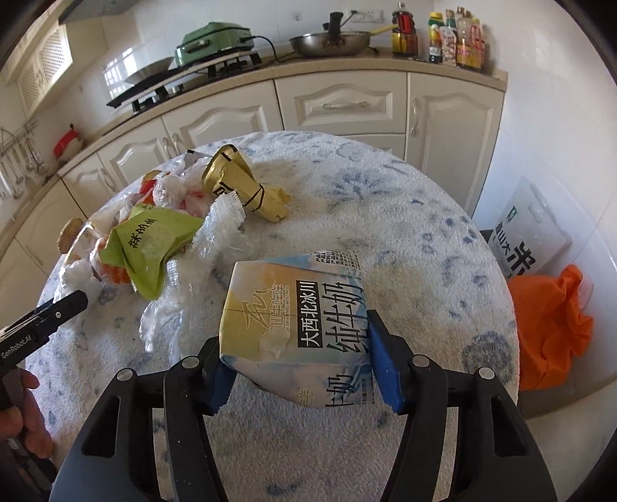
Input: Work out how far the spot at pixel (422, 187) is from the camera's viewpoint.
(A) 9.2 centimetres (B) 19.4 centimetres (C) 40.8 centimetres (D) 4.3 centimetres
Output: B
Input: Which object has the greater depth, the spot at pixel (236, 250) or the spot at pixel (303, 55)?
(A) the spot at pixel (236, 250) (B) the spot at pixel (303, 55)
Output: B
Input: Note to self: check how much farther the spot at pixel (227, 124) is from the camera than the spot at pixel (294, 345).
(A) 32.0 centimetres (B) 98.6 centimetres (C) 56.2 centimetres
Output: C
